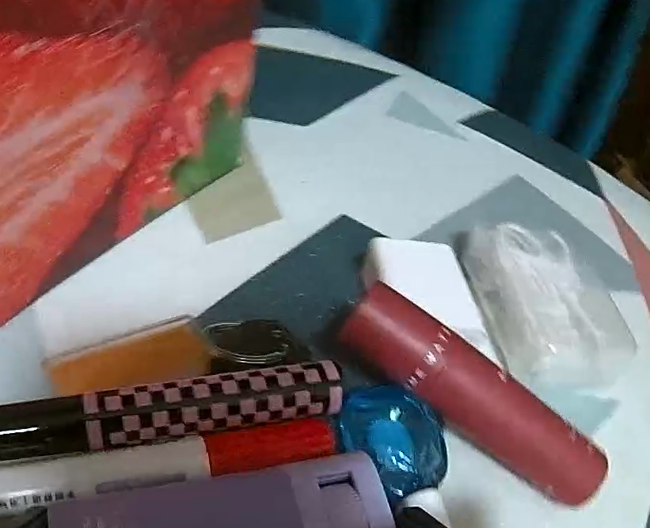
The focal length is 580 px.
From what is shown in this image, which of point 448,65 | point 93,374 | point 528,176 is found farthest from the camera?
point 448,65

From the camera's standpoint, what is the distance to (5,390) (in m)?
0.172

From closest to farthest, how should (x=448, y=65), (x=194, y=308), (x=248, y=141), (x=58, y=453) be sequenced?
(x=58, y=453), (x=194, y=308), (x=248, y=141), (x=448, y=65)

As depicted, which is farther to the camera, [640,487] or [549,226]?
[549,226]

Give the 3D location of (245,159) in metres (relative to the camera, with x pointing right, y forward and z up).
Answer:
(-0.039, 0.300, 0.054)

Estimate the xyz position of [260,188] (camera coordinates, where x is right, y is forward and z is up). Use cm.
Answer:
(-3.0, 28.2, 3.6)

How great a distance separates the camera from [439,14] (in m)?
0.466

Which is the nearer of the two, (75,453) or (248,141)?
(75,453)

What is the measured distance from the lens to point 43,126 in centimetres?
16.5

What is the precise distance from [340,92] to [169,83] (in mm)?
198

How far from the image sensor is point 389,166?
1.062 ft

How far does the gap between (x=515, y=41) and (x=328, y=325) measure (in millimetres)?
375

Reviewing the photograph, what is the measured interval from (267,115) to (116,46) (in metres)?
0.169

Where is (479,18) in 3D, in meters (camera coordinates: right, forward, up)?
(0.131, 0.449, 0.204)

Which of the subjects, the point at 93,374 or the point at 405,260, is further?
the point at 405,260

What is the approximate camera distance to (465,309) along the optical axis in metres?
0.214

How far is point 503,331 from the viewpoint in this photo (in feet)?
0.724

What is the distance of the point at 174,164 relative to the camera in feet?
0.784

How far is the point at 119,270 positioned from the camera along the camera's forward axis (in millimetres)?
223

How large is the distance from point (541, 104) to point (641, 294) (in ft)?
1.024

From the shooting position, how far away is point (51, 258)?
199 millimetres

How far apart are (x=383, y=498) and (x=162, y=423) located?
0.065 meters

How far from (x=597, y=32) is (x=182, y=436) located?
21.35 inches
